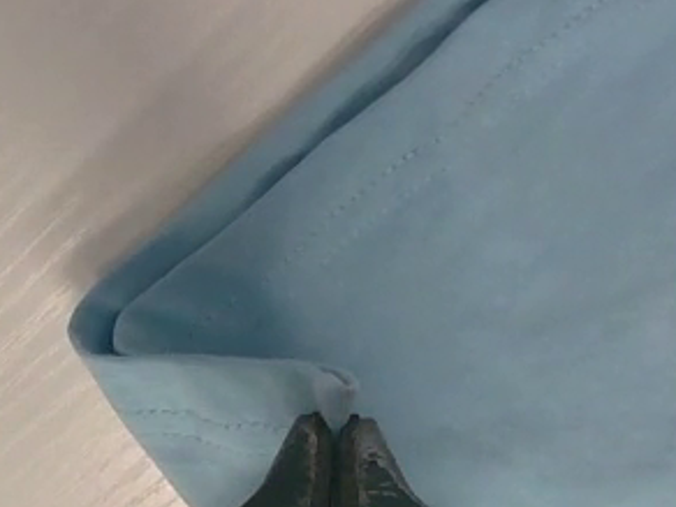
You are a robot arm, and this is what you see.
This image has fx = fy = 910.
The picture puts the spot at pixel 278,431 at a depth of 0.177 metres.
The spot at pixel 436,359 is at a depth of 0.196 metres.
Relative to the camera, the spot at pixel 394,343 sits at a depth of 0.194 metres.
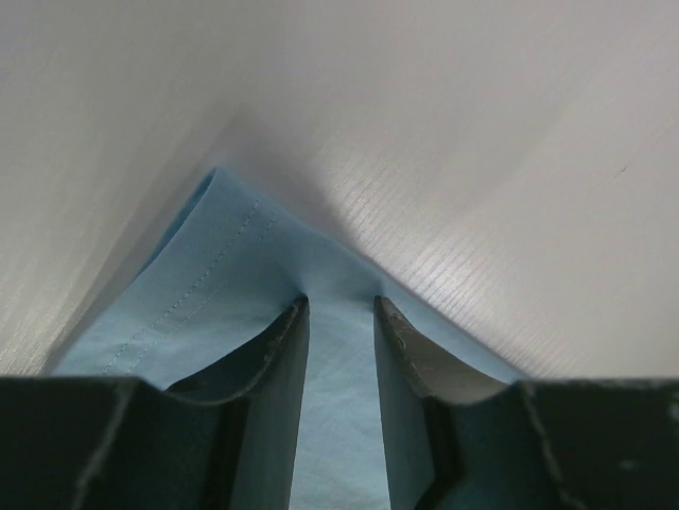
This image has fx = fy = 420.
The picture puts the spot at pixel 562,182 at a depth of 0.149 metres.
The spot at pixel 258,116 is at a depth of 0.114 metres.
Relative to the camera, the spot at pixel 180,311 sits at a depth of 0.134 metres.
